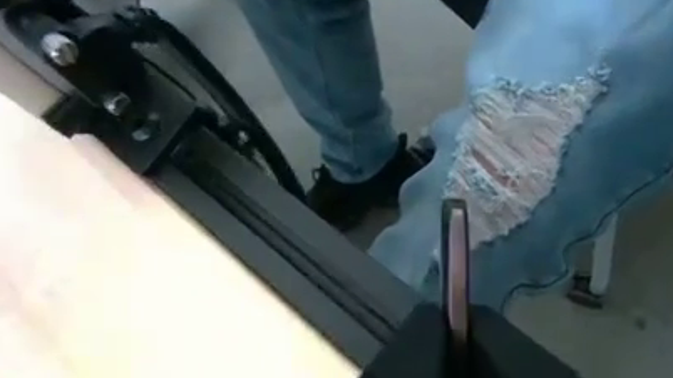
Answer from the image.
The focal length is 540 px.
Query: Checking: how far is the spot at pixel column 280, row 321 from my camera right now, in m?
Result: Roughly 0.136 m from the viewpoint.
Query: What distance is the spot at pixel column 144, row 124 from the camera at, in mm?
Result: The spot at pixel column 144, row 124 sits about 155 mm away.
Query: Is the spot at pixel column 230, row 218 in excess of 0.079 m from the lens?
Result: yes
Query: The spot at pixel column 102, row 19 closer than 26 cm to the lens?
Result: yes
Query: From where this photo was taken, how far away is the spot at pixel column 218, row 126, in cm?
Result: It's about 15.6 cm away.
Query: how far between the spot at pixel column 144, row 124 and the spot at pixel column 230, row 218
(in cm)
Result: That's roughly 3.4 cm.
